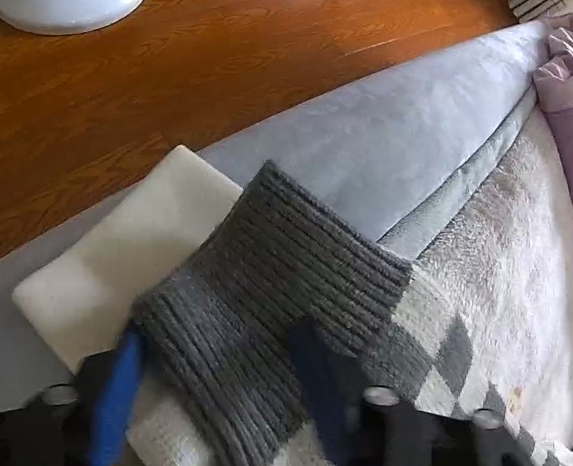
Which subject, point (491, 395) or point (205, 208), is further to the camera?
point (491, 395)

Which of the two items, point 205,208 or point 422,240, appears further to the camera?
point 422,240

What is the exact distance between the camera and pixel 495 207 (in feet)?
0.839

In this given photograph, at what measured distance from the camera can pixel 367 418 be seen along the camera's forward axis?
75 millimetres

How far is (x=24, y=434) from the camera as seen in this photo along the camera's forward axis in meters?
0.053

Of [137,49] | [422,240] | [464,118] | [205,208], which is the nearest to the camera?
[205,208]

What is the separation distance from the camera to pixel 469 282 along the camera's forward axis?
0.733 feet

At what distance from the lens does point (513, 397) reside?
0.818 ft

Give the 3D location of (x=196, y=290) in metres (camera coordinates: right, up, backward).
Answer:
(-0.028, -0.018, -0.117)

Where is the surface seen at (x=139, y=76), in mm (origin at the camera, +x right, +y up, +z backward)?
(-276, 307, -648)

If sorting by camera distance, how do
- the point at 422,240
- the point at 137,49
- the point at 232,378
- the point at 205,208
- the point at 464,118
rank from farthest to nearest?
the point at 137,49 > the point at 464,118 > the point at 422,240 > the point at 205,208 > the point at 232,378

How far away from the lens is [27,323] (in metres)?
0.119

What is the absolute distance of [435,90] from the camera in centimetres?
26.0

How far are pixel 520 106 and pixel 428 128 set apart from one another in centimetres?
19.1

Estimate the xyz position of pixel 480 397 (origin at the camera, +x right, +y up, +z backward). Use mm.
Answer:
(139, -110, -217)

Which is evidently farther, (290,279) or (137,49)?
(137,49)

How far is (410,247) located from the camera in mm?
199

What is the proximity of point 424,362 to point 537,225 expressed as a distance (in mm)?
246

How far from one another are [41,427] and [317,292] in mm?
92

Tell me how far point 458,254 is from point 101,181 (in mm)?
572

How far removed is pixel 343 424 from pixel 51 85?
2.397ft

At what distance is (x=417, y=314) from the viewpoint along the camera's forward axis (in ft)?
0.457
